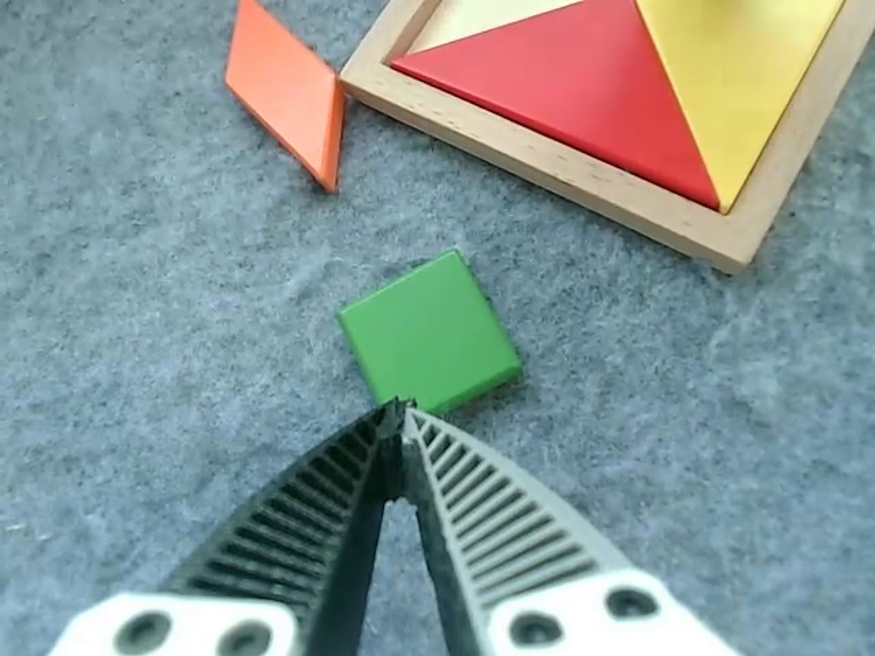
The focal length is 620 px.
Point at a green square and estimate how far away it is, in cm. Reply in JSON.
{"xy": [431, 334], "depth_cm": 15.1}
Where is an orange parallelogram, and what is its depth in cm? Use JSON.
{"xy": [285, 89], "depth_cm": 17.9}
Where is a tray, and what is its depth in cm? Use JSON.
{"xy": [547, 166], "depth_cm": 16.0}
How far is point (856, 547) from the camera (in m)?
0.131
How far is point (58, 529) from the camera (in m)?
0.164
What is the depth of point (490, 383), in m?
0.146
